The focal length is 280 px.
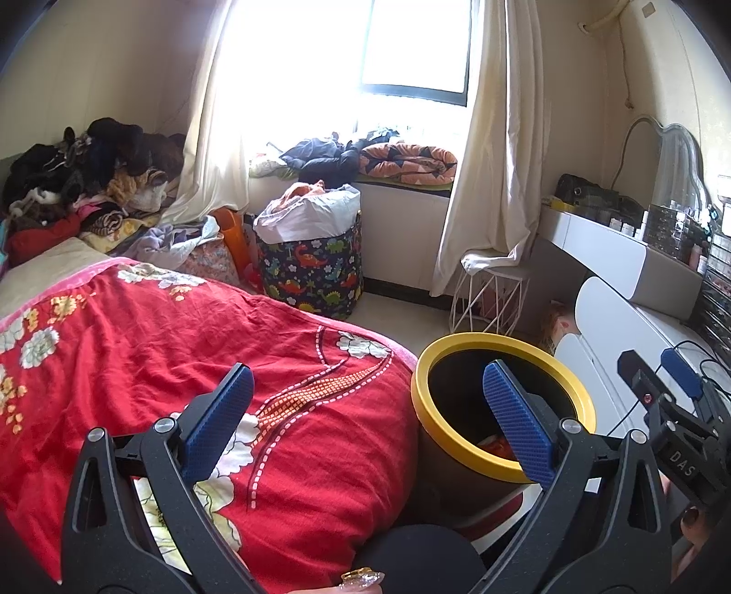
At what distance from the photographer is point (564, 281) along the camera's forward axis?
124.2 cm

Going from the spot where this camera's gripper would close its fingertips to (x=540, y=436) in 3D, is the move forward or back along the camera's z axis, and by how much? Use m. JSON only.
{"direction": "back", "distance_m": 0.066}

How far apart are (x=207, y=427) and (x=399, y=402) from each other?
11.06 inches

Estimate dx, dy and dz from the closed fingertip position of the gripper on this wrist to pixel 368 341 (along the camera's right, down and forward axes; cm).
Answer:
(0.5, 3.8, 27.2)

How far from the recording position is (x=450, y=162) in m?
1.30

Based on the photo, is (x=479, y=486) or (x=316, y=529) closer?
(x=316, y=529)

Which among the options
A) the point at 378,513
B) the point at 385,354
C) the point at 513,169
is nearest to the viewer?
the point at 378,513

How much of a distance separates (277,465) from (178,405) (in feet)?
0.43

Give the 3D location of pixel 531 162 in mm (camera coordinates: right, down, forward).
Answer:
(739, -570, 1003)

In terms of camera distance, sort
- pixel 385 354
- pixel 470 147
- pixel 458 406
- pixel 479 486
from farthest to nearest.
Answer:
pixel 470 147 → pixel 458 406 → pixel 385 354 → pixel 479 486

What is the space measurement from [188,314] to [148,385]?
0.512ft

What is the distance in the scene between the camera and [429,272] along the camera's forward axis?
153.4cm

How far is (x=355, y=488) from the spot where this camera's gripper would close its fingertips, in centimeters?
16.2

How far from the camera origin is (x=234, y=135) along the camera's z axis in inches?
55.74

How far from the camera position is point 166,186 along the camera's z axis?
1315 millimetres

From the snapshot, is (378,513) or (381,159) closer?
(378,513)

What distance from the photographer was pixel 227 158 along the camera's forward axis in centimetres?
147.4

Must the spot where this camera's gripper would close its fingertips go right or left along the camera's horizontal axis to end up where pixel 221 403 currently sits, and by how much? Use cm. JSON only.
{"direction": "left", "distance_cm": 4.9}

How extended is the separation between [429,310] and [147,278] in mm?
1377

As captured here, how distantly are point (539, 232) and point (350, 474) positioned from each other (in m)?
1.33

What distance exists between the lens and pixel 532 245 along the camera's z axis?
4.027 ft

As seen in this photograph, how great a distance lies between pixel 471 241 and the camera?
4.148 ft

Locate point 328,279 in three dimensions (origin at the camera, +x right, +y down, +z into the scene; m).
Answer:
(-0.163, -0.049, 1.249)

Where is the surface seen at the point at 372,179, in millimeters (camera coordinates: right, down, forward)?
(36, -597, 1435)

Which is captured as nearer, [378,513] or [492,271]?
[378,513]

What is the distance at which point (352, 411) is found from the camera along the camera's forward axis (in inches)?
11.04

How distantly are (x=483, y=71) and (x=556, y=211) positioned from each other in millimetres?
722
